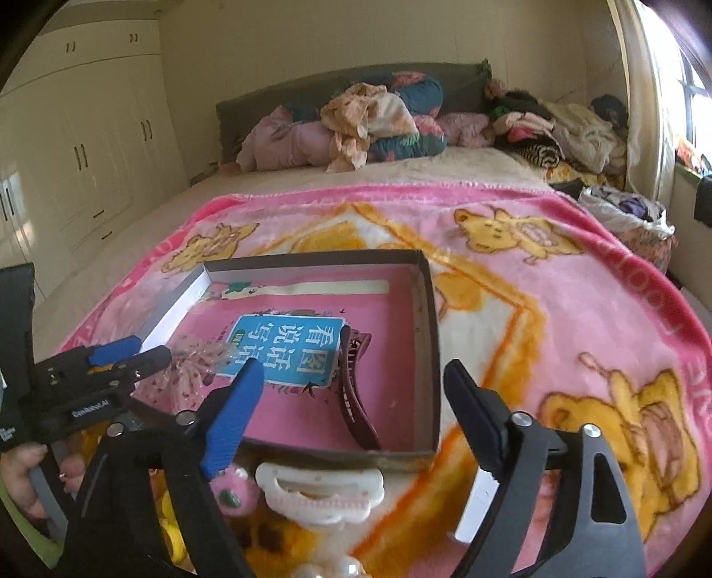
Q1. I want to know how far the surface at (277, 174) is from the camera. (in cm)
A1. 115.4 cm

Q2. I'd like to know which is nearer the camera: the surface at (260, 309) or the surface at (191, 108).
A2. The surface at (260, 309)

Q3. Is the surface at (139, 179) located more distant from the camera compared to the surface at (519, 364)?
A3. Yes

